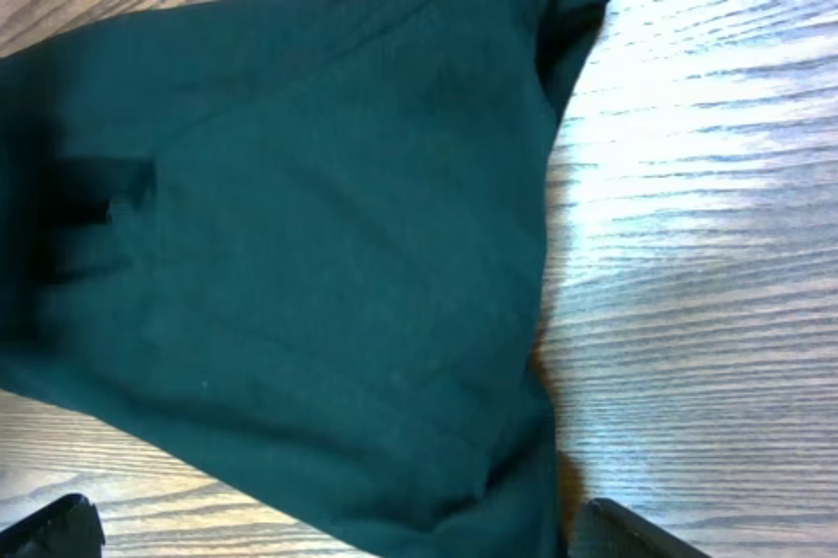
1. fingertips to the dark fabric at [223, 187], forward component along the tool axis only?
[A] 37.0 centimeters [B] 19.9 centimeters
B
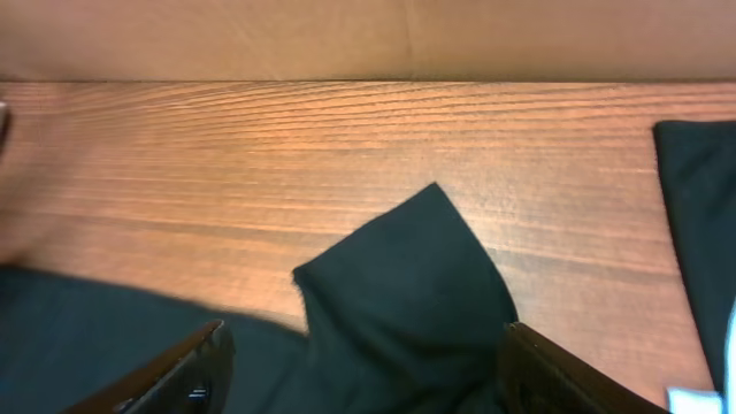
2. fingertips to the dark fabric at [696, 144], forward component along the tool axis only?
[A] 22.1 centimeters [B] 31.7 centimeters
A
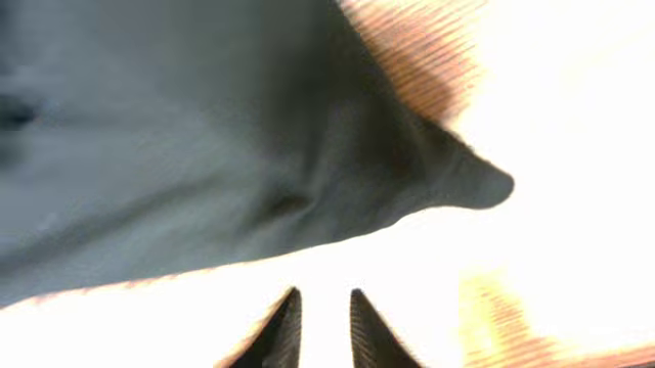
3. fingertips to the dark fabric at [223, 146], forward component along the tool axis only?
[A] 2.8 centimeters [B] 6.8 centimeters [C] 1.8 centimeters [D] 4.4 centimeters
B
